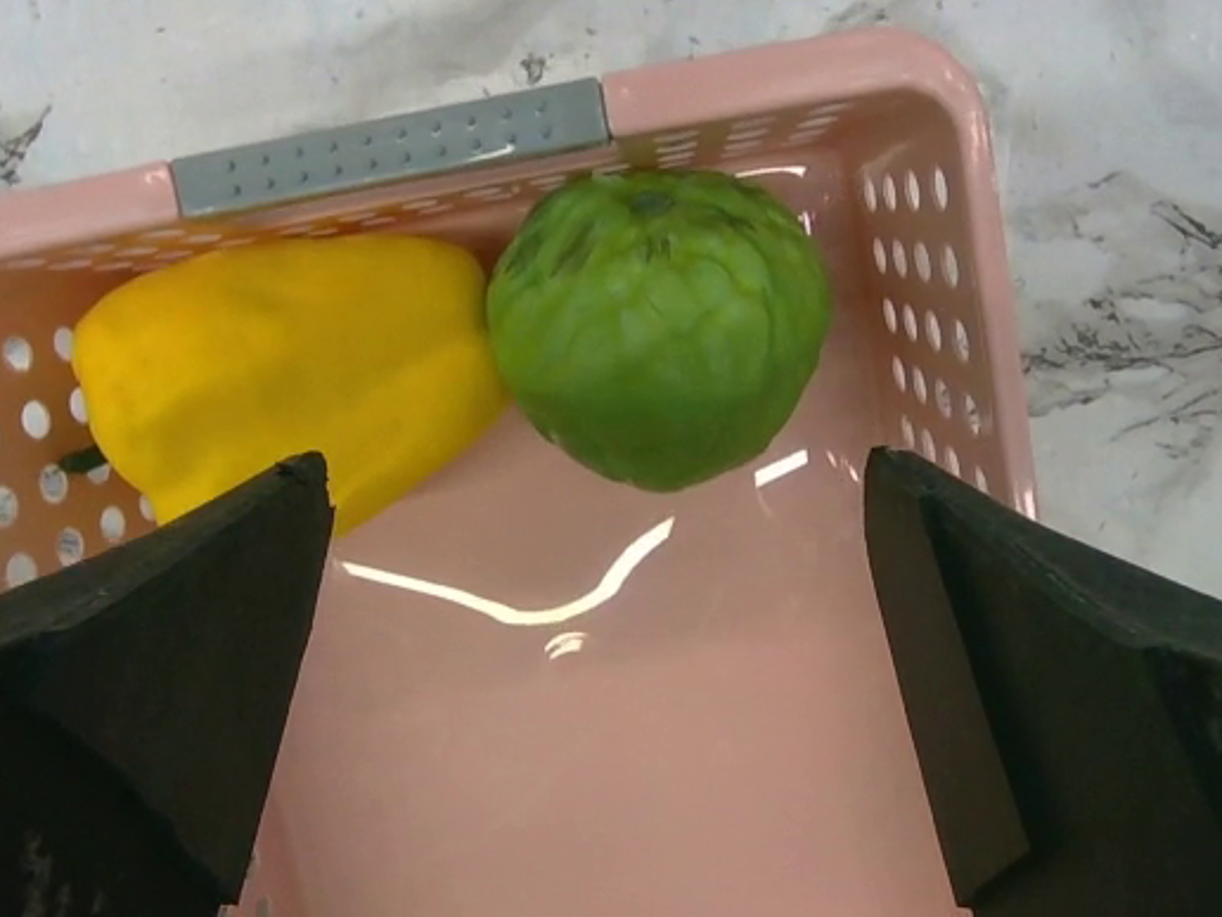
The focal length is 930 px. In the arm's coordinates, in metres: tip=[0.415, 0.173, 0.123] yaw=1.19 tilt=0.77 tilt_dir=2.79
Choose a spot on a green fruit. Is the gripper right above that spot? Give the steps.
Green fruit: at (659, 325)
Going straight down, the gripper lands at: (614, 432)
Offset right in the picture ≈ 0.009 m
Offset up in the picture ≈ 0.022 m
Picture right, in the arm's axes = (cos(yaw), sin(yaw)) = (cos(1.19), sin(1.19)) = (0.372, 0.928)
Picture up, in the arm's axes = (-sin(yaw), cos(yaw)) = (-0.928, 0.372)
Move = offset right · picture right + offset up · picture up = 0.009 · (0.372, 0.928) + 0.022 · (-0.928, 0.372) = (-0.017, 0.017) m
Goal = tip + move = (0.415, 0.173) + (-0.017, 0.017) = (0.398, 0.190) m
Distance to move = √((-0.017)² + 0.017²) = 0.024 m
Lined up (within 0.02 m)? 0.024 ≥ 0.02, so no
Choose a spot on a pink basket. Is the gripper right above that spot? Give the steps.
Pink basket: at (950, 231)
Going straight down, the gripper lands at: (614, 432)
Offset right in the picture ≈ 0.065 m
Offset up in the picture ≈ 0.039 m
Picture right, in the arm's axes = (cos(yaw), sin(yaw)) = (cos(1.19), sin(1.19)) = (0.372, 0.928)
Picture up, in the arm's axes = (-sin(yaw), cos(yaw)) = (-0.928, 0.372)
Move = offset right · picture right + offset up · picture up = 0.065 · (0.372, 0.928) + 0.039 · (-0.928, 0.372) = (-0.012, 0.075) m
Goal = tip + move = (0.415, 0.173) + (-0.012, 0.075) = (0.403, 0.248) m
Distance to move = √((-0.012)² + 0.075²) = 0.076 m
Lined up (within 0.02 m)? 0.076 ≥ 0.02, so no
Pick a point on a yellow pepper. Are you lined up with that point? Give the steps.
Yellow pepper: at (275, 361)
Going straight down, the gripper lands at: (614, 432)
Offset right in the picture ≈ -0.069 m
Offset up in the picture ≈ 0.014 m
Picture right, in the arm's axes = (cos(yaw), sin(yaw)) = (cos(1.19), sin(1.19)) = (0.372, 0.928)
Picture up, in the arm's axes = (-sin(yaw), cos(yaw)) = (-0.928, 0.372)
Move = offset right · picture right + offset up · picture up = -0.069 · (0.372, 0.928) + 0.014 · (-0.928, 0.372) = (-0.039, -0.059) m
Goal = tip + move = (0.415, 0.173) + (-0.039, -0.059) = (0.376, 0.114) m
Distance to move = √((-0.039)² + (-0.059)²) = 0.071 m
Lined up (within 0.02 m)? 0.071 ≥ 0.02, so no
